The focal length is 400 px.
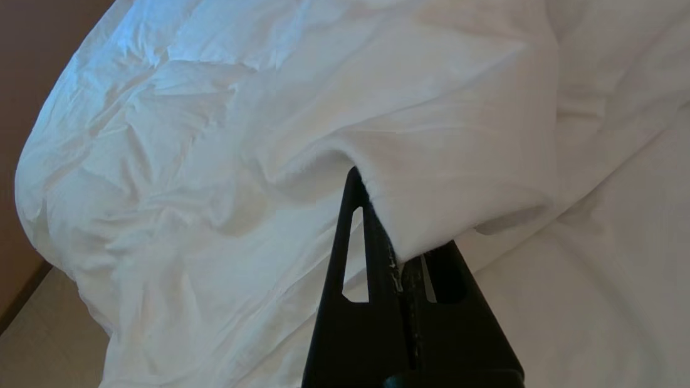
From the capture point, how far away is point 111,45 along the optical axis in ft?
3.11

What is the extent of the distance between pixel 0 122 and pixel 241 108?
1.28m

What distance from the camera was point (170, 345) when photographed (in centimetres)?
44.6

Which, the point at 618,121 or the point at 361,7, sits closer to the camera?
the point at 618,121

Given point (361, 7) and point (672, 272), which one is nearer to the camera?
point (672, 272)

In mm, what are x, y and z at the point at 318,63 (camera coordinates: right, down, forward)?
(-35, -170, 528)

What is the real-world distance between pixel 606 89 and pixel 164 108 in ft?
2.12

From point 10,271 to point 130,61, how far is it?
4.159 ft

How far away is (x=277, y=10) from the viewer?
697mm

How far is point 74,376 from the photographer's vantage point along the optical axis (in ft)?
4.81

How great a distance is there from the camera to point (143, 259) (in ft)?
1.77

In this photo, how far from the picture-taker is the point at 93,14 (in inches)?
56.31

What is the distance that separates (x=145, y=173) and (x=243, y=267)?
0.30 metres

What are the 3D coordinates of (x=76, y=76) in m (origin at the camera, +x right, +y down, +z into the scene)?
(-0.614, -0.269, 0.933)

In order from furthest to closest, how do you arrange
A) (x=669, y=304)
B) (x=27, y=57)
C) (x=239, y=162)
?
1. (x=27, y=57)
2. (x=239, y=162)
3. (x=669, y=304)

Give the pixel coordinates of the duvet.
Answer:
(331, 94)

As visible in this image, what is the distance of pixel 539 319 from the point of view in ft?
1.06

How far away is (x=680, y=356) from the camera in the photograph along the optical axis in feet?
0.88
